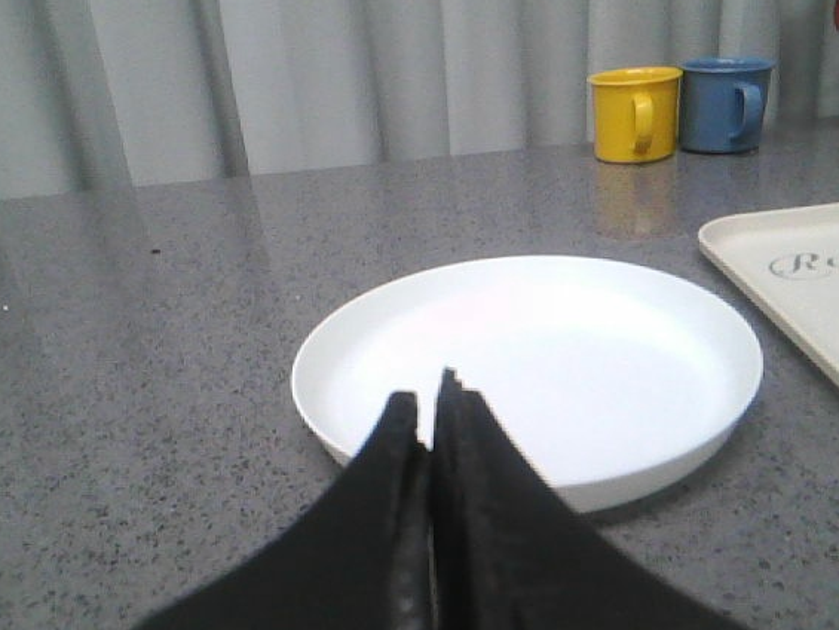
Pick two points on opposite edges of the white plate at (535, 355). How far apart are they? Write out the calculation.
True span ≈ 17.9 cm
Opposite edges: (313, 329), (743, 414)
Span in the image = √((743 - 313)² + (414 - 329)²) = 438 px
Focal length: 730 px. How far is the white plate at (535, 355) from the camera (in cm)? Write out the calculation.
Distance = focal length · true span / span in the image = 730 · 17.9 / 438 = 29.8 cm
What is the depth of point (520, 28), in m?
0.672
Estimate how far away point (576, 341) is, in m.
0.335
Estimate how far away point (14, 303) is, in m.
0.451
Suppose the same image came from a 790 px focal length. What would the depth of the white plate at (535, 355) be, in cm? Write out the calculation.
Distance = focal length · true span / span in the image = 790 · 17.9 / 438 = 32.3 cm
